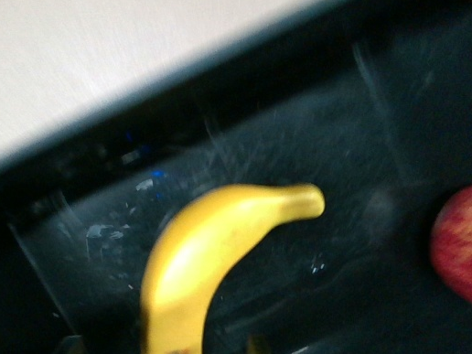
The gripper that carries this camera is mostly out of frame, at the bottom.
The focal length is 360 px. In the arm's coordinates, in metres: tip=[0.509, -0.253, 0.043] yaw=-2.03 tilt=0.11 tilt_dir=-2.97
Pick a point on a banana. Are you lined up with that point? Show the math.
Banana: pixel (210, 234)
Spot straight below the gripper: (166, 340)
Gap right in the picture: about 0.023 m
Gap up in the picture: about 0.050 m
Picture right, in the arm's axes = (cos(yaw), sin(yaw)) = (cos(-2.03), sin(-2.03)) = (-0.443, -0.896)
Picture up, in the arm's axes = (-sin(yaw), cos(yaw)) = (0.896, -0.443)
Move = gap right * picture right + gap up * picture up = 0.023 * (-0.443, -0.896) + 0.050 * (0.896, -0.443) = (0.035, -0.043) m
Target = tip + move = (0.509, -0.253) + (0.035, -0.043) = (0.544, -0.296) m
Distance to move = sqrt(0.035^2 + (-0.043)^2) = 0.055 m
Lined up (within 0.02 m)? 0.055 >= 0.02, so no
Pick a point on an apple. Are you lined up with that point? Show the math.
Apple: pixel (455, 231)
Spot straight below the gripper: (166, 340)
Gap right in the picture: about 0.161 m
Gap up in the picture: about 0.043 m
Picture right, in the arm's axes = (cos(yaw), sin(yaw)) = (cos(-2.03), sin(-2.03)) = (-0.443, -0.896)
Picture up, in the arm's axes = (-sin(yaw), cos(yaw)) = (0.896, -0.443)
Move = gap right * picture right + gap up * picture up = 0.161 * (-0.443, -0.896) + 0.043 * (0.896, -0.443) = (-0.033, -0.163) m
Target = tip + move = (0.509, -0.253) + (-0.033, -0.163) = (0.476, -0.416) m
Distance to move = sqrt((-0.033)^2 + (-0.163)^2) = 0.166 m
Lined up (within 0.02 m)? 0.166 >= 0.02, so no
